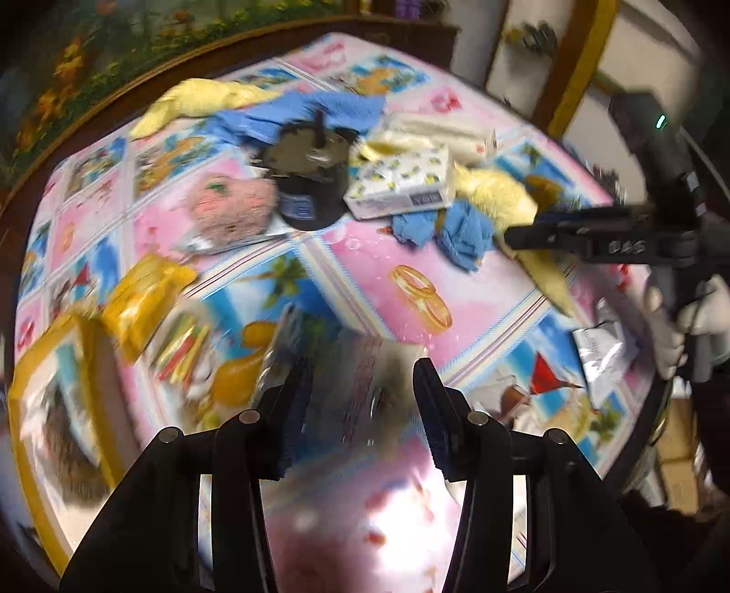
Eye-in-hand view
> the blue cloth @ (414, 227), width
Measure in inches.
To grasp the blue cloth @ (414, 227), the gripper must open about 1.2 in.
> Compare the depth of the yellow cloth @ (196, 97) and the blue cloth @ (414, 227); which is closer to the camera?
Out of the yellow cloth @ (196, 97) and the blue cloth @ (414, 227), closest to the camera is the blue cloth.
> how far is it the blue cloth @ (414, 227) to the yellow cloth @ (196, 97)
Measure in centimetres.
The direct distance between the blue cloth @ (414, 227) and the yellow cloth @ (196, 97) works out to 34.5 cm.
